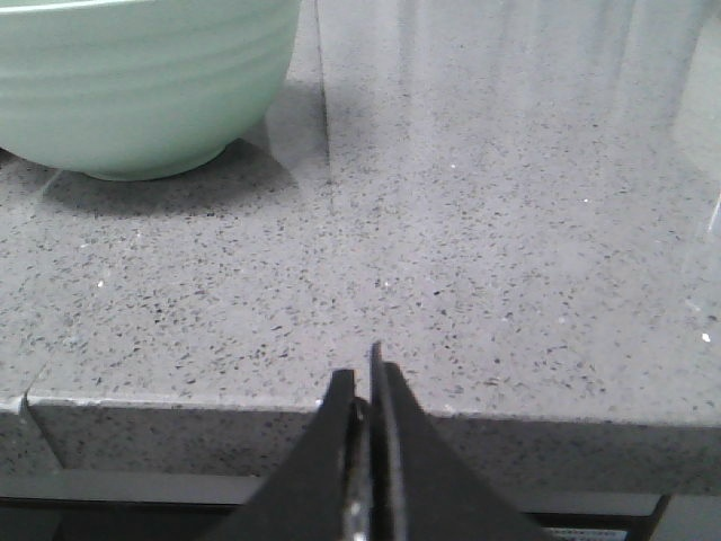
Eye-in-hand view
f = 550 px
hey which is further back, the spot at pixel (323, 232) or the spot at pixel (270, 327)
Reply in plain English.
Between the spot at pixel (270, 327) and the spot at pixel (323, 232), the one that lies farther from the camera is the spot at pixel (323, 232).
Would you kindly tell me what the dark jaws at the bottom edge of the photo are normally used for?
Gripping and picking up objects
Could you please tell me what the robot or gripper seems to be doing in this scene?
Possibly moving over a countertop
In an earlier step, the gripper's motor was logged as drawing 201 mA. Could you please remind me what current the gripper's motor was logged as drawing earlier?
The gripper's motor was logged as drawing 201 mA.
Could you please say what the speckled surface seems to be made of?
It seems to be made of stone, or something made to look like it.
